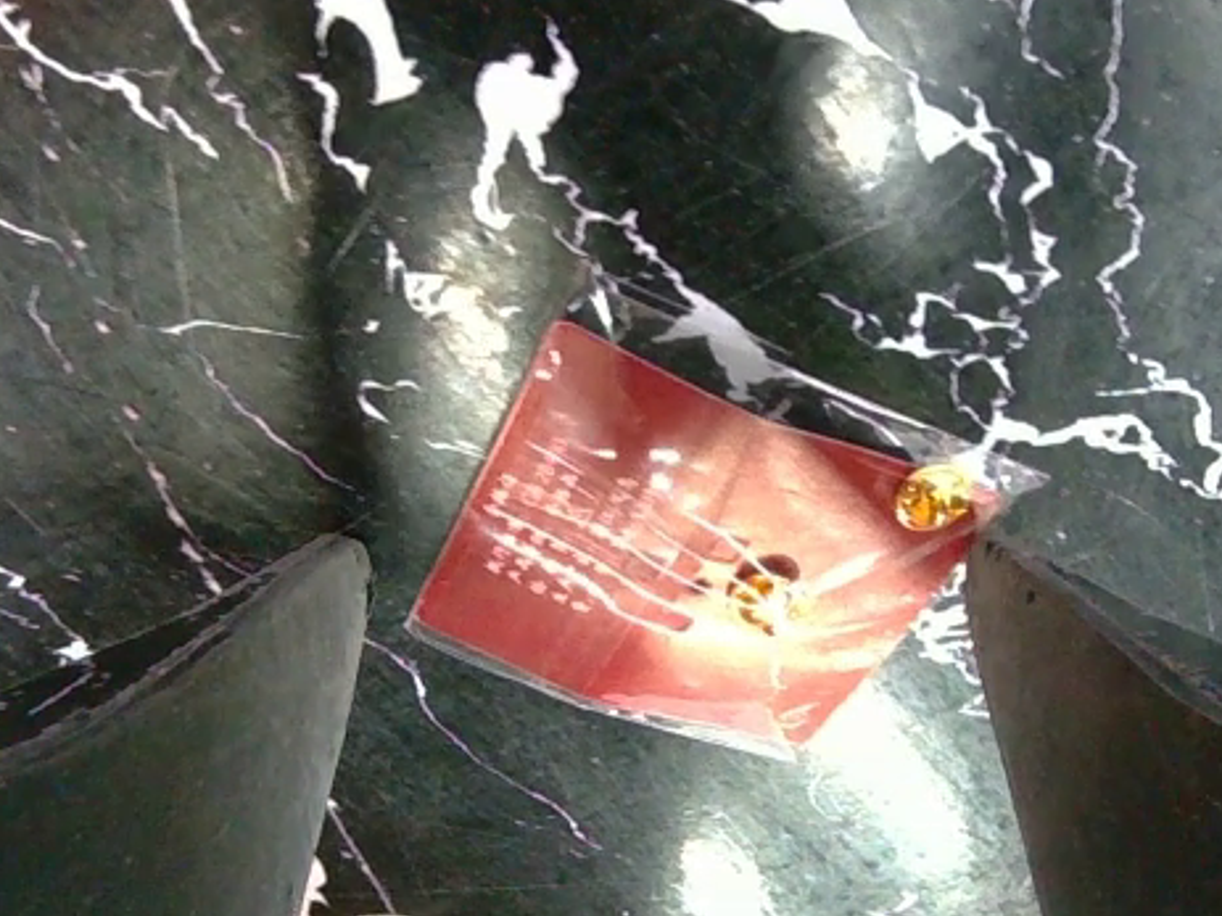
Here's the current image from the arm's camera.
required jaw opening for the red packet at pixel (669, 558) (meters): 0.07
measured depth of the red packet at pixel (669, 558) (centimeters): 15
